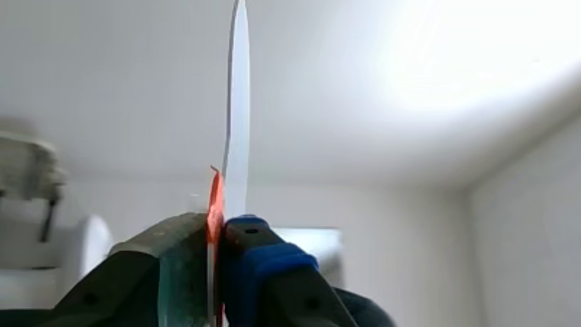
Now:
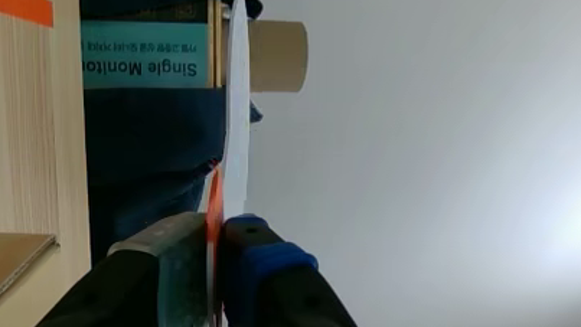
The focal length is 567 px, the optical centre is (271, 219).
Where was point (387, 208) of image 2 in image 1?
[260, 21]
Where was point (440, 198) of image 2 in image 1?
[316, 12]
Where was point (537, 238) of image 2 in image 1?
[408, 65]
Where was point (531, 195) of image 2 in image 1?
[406, 14]
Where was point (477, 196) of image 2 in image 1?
[354, 12]
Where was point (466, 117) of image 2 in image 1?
out of view
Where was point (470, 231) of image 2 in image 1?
[345, 54]
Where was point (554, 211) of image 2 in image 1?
[427, 35]
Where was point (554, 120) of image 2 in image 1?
out of view
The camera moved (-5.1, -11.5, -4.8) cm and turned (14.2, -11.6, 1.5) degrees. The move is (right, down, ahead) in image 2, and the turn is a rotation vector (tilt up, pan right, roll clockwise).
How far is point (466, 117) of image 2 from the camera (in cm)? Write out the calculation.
In image 1: out of view, so can't triangulate
Estimated depth: about 124.3 cm
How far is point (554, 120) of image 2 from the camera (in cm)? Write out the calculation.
In image 1: out of view, so can't triangulate
Estimated depth: about 122.7 cm
